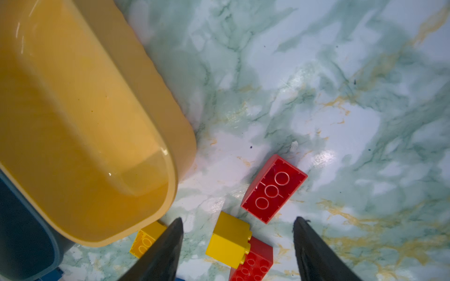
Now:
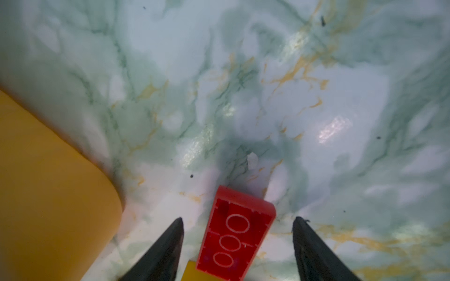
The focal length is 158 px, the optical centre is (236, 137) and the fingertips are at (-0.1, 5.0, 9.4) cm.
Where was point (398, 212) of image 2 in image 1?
[371, 200]
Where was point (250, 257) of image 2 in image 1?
[281, 204]
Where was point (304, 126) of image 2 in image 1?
[330, 133]
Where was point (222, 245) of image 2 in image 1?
[265, 192]
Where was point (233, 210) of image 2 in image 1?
[283, 169]
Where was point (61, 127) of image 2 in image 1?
[175, 93]
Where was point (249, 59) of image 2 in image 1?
[312, 88]
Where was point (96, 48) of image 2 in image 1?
[225, 56]
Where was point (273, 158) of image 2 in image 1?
[307, 147]
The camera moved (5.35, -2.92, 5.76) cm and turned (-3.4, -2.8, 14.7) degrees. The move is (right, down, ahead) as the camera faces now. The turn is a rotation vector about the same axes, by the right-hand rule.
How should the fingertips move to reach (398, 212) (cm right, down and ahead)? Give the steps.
In image 1: (371, 200)
Lens distortion: small
Corrected for the turn = (371, 200) rotated by (3.4, 2.8, -14.7) degrees = (394, 154)
Shift in y = 154 - 212 = -58 px
Pixels from centre = 154 - 137 = 17 px
Depth = (focal length * move down - pixels from centre * move ahead) / shift = (158 * (-2.92) - 17 * 5.76) / (-58) = (-461.36 - 97.92) / (-58) = -559.28 / (-58) = 9.6 cm
Right of the camera ~ 9.9 cm
Down from the camera ~ 4.4 cm
Offset = (right, down, depth) - fingertips = (9.9, 4.4, 9.6) - (-0.1, 5.0, 9.4) = (10.0, -0.6, 0.2) cm
Would the fingertips close on that exact spot? no
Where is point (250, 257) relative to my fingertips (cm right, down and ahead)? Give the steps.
In image 1: (281, 204)
Lens distortion: small
Corrected for the turn = (281, 204) rotated by (3.4, 2.8, -14.7) degrees = (303, 180)
Shift in y = 180 - 257 = -77 px
Pixels from centre = 180 - 137 = 43 px
Depth = (focal length * move down - pixels from centre * move ahead) / shift = (158 * (-2.92) - 43 * 5.76) / (-77) = (-461.36 - 247.68) / (-77) = -709.04 / (-77) = 9.2 cm
Right of the camera ~ 0.8 cm
Down from the camera ~ 6.6 cm
Offset = (right, down, depth) - fingertips = (0.8, 6.6, 9.2) - (-0.1, 5.0, 9.4) = (0.9, 1.6, -0.2) cm
Would the fingertips close on that exact spot? maybe
